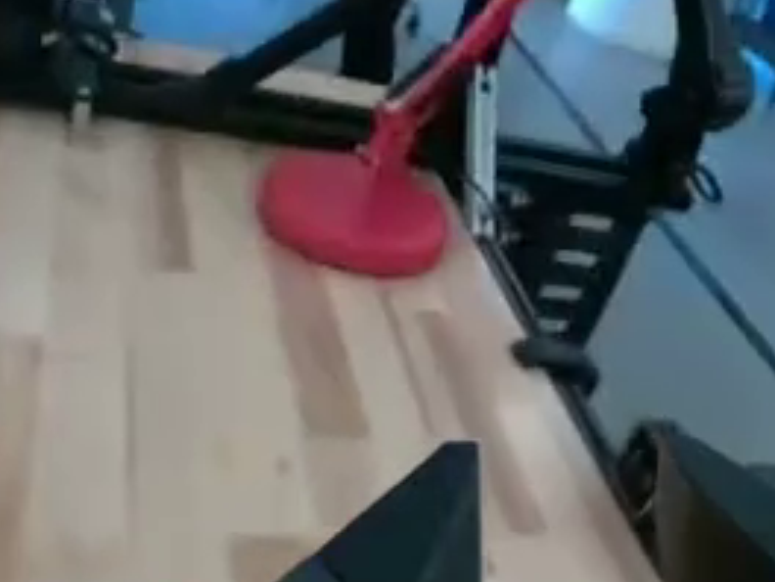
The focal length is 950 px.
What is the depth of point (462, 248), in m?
0.78
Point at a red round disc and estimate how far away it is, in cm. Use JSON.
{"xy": [353, 210], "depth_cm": 71.5}
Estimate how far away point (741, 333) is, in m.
2.86
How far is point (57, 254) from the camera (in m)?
0.59
